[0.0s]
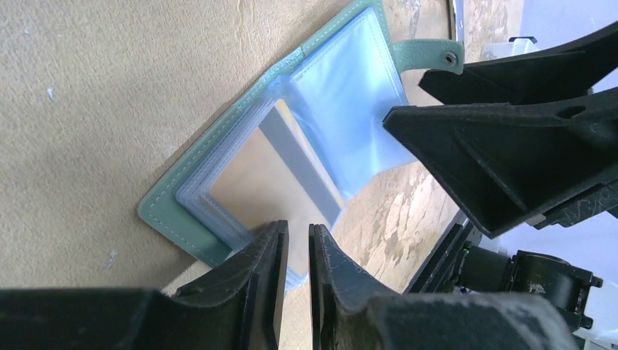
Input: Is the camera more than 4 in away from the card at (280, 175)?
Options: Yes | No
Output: Yes
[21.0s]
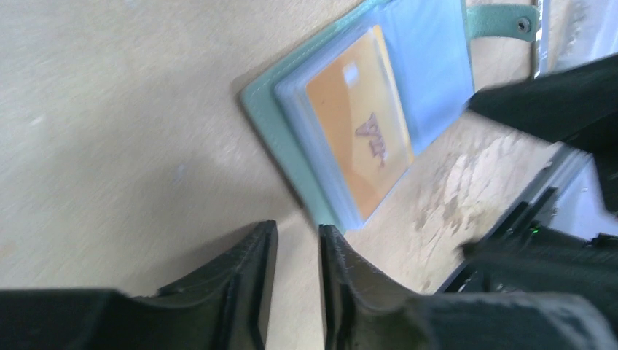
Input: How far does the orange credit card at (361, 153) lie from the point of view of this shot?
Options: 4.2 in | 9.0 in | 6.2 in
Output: 6.2 in
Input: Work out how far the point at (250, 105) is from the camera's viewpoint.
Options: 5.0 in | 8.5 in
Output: 5.0 in
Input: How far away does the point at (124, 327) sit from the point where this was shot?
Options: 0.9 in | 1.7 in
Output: 1.7 in
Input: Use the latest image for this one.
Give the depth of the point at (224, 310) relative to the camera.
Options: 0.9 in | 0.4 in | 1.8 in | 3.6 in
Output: 3.6 in
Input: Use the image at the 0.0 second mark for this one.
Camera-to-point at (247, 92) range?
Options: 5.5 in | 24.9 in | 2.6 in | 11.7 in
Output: 5.5 in
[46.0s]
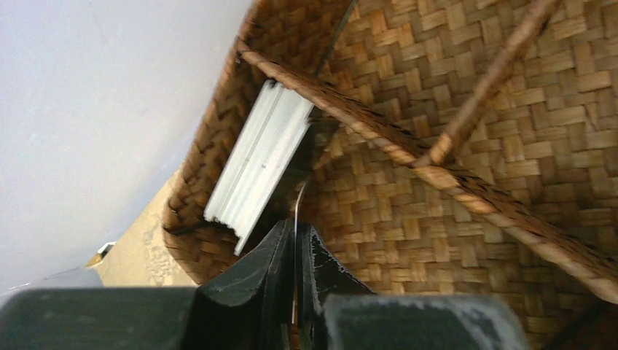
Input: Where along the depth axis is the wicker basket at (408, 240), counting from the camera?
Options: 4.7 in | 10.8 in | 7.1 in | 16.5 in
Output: 7.1 in
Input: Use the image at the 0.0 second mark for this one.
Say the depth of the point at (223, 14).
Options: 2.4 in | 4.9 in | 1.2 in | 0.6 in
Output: 4.9 in
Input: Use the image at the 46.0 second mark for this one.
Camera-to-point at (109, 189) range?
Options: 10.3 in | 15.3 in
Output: 10.3 in
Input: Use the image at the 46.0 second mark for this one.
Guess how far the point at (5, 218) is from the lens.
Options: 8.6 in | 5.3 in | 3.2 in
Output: 8.6 in
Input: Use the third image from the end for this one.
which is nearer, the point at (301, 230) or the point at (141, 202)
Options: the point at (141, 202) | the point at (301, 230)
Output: the point at (141, 202)
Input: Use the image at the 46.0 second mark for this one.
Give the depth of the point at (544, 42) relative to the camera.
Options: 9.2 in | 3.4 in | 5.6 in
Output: 5.6 in
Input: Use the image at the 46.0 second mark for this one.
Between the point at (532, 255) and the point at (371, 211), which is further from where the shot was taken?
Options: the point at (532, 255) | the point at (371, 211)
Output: the point at (371, 211)
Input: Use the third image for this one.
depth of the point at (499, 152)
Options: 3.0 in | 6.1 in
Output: 6.1 in
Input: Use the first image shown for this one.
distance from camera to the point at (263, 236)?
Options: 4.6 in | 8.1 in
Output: 4.6 in
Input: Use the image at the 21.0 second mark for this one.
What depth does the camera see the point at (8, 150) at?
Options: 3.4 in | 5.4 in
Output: 3.4 in
